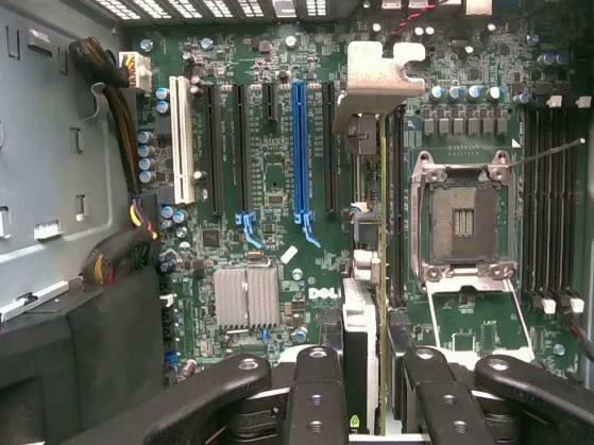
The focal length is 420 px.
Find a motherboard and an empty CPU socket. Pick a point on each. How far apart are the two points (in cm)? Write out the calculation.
Motherboard: pixel (266, 254), depth ~ 30.2 cm
Empty CPU socket: pixel (462, 217), depth ~ 30.2 cm
Offset across the image ~ 14.4 cm
Depth offset = 30.2 - 30.2 = 0.0 cm
Straight-line distance = sqrt(offset across the image**2 + depth offset**2) = sqrt(14.4**2 + 0.0**2) = 14.4 cm
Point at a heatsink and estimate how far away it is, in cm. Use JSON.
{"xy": [245, 296], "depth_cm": 29.9}
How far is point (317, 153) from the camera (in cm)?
29.6
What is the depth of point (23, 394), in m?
0.173
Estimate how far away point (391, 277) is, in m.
0.303
